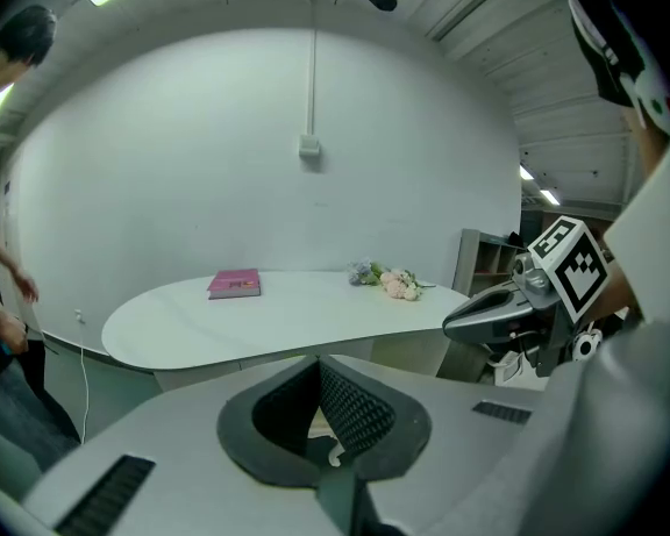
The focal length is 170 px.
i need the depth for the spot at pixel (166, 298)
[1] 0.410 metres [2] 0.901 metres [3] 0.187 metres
[1]
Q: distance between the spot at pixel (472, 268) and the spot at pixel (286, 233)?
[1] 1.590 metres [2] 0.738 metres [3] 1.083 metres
[3]
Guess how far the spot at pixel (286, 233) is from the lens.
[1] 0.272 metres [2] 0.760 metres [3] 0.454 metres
[2]
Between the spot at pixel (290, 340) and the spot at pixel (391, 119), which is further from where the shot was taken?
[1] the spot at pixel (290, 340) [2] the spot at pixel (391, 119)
[2]
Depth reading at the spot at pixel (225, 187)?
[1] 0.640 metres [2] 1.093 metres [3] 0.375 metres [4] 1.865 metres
[1]
